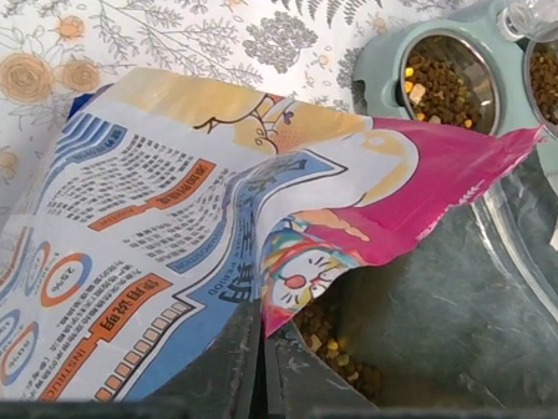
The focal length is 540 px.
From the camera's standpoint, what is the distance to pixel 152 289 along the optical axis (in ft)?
0.569

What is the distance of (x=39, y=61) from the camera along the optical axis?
41.8cm

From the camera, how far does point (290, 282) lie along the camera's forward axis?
135mm

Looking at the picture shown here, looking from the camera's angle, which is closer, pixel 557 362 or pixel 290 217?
pixel 290 217

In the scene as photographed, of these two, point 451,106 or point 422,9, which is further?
point 422,9

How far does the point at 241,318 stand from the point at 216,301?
0.029 m

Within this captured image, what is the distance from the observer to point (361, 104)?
52.4 centimetres

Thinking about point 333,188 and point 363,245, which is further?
point 333,188

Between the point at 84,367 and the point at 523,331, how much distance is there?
0.190 m

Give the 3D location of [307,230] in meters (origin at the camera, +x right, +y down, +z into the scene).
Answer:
(0.008, 0.006, 0.150)

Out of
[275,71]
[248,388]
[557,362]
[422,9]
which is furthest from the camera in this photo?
[422,9]

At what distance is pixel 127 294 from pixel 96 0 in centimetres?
34.6

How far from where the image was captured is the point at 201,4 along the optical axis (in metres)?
0.478

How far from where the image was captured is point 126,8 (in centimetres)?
45.1

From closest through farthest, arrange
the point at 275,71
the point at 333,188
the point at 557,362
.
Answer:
the point at 333,188 → the point at 557,362 → the point at 275,71

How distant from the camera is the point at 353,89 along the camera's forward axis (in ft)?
1.718

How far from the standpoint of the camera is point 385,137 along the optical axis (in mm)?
193

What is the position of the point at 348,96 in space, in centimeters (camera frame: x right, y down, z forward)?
(6.6, -10.7, 52.1)

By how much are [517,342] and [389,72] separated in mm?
304

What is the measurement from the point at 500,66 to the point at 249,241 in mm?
456

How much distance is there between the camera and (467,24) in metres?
0.526

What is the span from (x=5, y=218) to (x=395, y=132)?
0.312 m

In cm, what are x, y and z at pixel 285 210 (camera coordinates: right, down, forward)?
(0.2, 0.0, 15.8)
